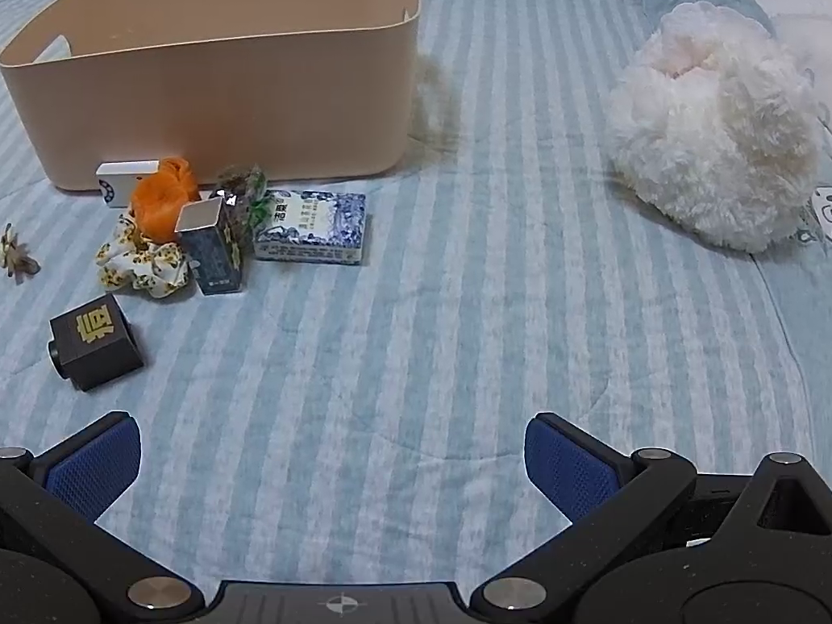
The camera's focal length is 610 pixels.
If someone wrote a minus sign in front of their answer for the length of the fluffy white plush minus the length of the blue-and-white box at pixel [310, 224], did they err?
yes
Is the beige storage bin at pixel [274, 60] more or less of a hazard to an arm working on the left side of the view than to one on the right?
more
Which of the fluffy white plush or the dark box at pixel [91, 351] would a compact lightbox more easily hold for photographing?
the dark box
